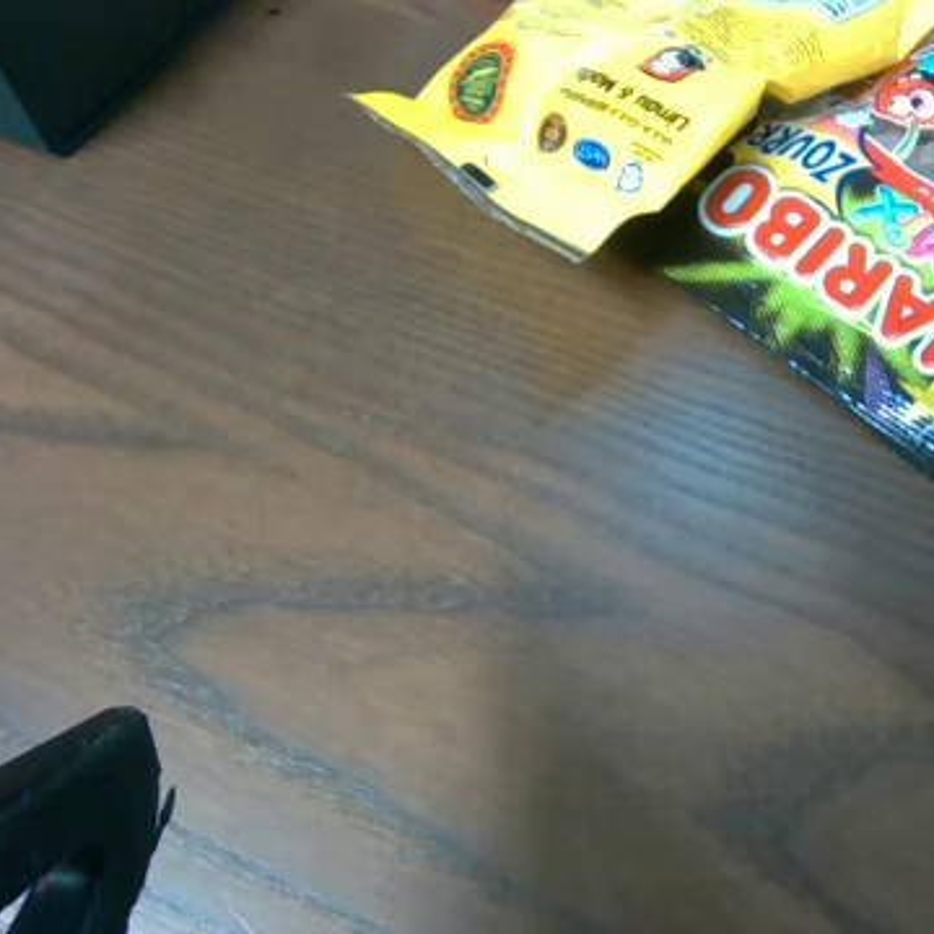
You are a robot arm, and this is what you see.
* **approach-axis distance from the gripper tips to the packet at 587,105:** 16.8cm
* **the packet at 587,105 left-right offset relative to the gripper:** Right 0.8cm
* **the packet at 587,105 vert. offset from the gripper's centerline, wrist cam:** Up 6.5cm
